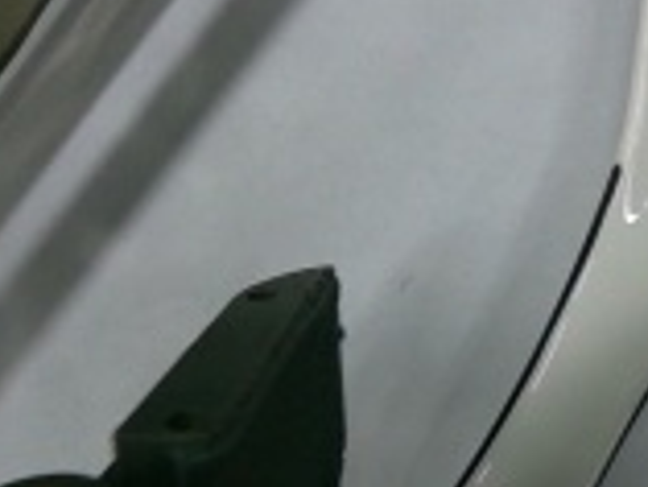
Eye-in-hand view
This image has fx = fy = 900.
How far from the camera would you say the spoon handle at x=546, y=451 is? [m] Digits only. 0.114
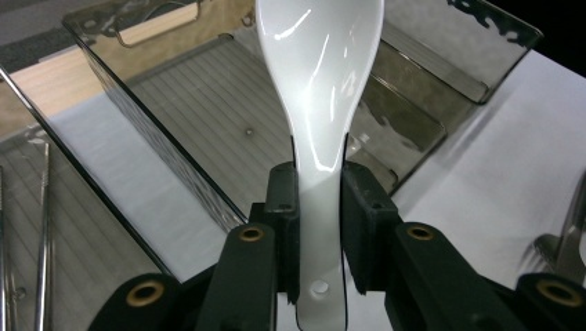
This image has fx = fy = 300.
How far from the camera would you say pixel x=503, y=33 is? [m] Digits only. 0.318
